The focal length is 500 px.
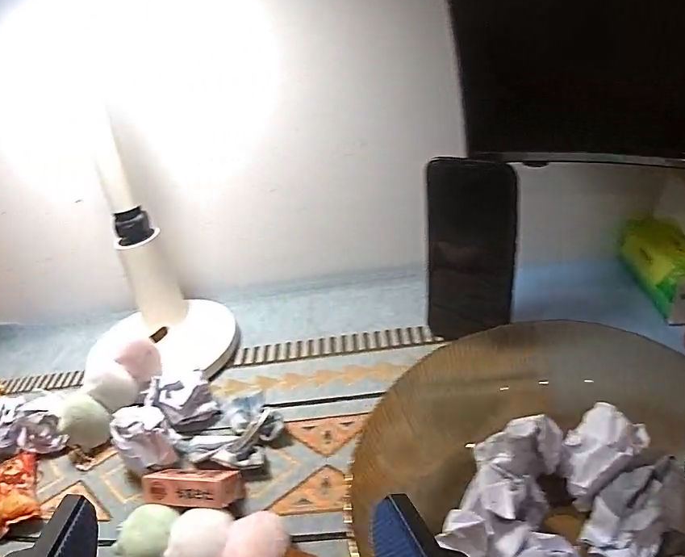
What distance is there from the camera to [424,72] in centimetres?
44.6

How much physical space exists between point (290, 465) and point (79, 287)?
0.354 metres

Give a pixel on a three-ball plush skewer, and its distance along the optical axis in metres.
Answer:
(202,541), 0.246 metres

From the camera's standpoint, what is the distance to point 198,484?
27.3cm

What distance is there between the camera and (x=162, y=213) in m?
0.492

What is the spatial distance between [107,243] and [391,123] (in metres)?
0.324

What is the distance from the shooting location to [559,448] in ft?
0.872

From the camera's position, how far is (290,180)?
489mm

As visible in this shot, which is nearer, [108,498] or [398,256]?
[108,498]

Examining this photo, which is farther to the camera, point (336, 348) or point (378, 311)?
point (378, 311)

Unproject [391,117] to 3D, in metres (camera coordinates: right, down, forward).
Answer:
(0.052, -0.156, 0.465)

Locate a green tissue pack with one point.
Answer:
(670,261)

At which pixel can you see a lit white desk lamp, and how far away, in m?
(162, 302), 0.460 m

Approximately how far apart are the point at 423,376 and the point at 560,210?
1.043ft

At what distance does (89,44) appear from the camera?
40.3 cm

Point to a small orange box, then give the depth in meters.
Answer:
[192,488], 0.272 meters

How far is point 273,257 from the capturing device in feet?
1.718

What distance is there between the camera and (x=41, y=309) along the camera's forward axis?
1.733 feet

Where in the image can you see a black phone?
(473, 245)

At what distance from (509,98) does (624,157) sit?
0.120 meters

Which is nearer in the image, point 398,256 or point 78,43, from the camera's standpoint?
point 78,43

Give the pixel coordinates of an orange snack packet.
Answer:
(13, 488)

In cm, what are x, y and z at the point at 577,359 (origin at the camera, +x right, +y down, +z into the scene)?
(16.4, 4.7, 31.3)
